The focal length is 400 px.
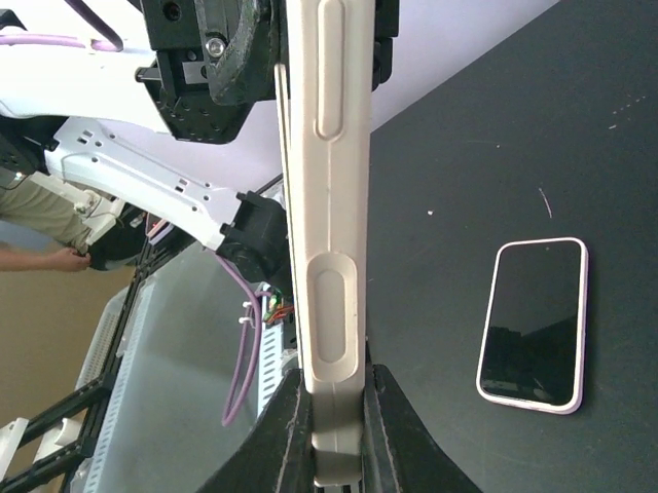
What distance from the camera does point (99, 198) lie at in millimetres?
1369

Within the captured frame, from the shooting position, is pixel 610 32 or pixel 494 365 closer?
pixel 494 365

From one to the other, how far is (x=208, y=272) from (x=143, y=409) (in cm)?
25.6

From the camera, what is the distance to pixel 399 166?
0.583 meters

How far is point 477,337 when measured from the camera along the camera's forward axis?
1.199ft

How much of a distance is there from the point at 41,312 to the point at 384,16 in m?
1.581

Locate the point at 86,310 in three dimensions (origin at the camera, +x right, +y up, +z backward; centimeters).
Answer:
(-87.1, -23.0, -146.0)

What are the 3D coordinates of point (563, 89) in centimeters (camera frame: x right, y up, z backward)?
(28.0, 18.5, -46.6)

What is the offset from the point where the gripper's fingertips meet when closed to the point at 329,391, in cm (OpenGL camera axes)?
(-0.2, 0.5, 1.7)

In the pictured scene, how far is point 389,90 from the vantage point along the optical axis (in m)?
0.696

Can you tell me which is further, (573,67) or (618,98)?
(573,67)

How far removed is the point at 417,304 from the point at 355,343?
0.366 meters

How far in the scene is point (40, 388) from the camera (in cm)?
127.4

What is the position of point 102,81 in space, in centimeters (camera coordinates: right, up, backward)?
(-16.6, 12.4, -29.7)

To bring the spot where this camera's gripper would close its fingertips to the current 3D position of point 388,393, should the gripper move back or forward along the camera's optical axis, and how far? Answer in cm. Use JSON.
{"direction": "back", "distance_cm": 2.0}

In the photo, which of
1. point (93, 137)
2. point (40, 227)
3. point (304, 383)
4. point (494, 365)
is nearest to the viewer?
point (304, 383)

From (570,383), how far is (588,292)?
3.24 inches

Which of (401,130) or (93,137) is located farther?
(401,130)

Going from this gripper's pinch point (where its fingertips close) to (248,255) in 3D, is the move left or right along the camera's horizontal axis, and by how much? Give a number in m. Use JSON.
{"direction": "left", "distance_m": 0.088}

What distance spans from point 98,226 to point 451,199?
1279 millimetres

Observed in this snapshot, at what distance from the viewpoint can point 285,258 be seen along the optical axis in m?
0.480

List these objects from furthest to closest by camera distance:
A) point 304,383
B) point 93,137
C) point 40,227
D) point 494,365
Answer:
point 40,227
point 93,137
point 494,365
point 304,383

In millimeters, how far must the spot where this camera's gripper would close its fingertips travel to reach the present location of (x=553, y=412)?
268

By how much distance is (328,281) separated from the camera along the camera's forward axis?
6.9cm

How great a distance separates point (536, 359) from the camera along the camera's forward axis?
313 millimetres

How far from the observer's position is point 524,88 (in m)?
0.509
